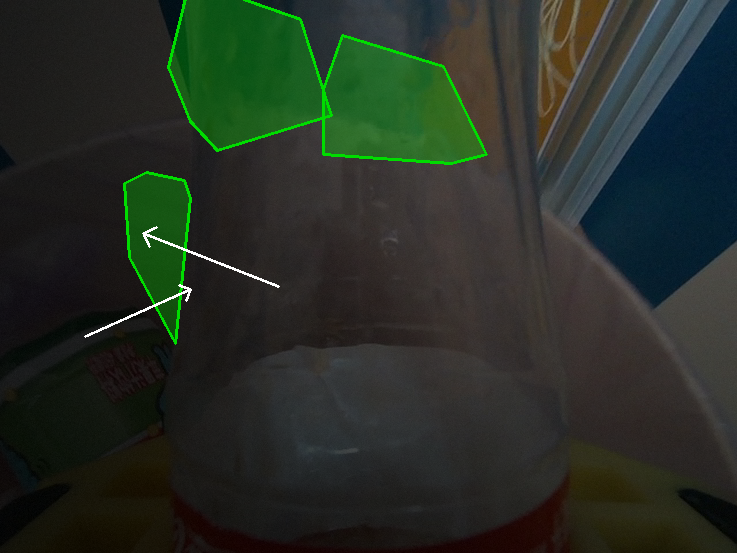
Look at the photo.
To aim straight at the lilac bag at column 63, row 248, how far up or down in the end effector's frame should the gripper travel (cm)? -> up: 0.2
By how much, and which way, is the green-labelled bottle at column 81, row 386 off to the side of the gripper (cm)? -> left: 9.3
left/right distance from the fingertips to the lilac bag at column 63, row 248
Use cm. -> left: 12.2
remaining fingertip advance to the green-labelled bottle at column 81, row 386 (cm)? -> 4.2
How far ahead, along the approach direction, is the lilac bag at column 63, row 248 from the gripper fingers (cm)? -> 9.4
